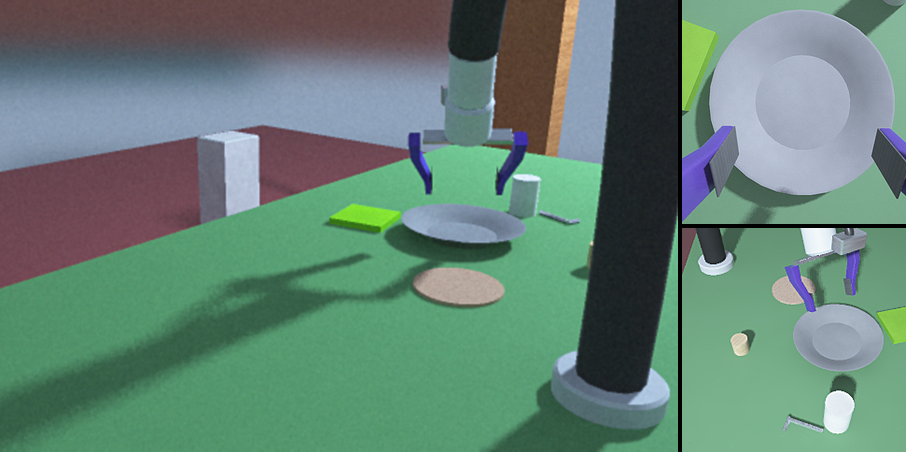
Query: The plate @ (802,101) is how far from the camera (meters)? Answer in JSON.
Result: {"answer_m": 0.184}
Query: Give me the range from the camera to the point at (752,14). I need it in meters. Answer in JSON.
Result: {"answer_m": 0.191}
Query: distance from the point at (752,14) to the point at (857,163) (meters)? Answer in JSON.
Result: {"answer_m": 0.186}
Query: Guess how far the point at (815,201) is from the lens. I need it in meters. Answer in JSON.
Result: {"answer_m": 0.182}
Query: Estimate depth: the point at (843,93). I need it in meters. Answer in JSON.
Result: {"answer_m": 0.186}
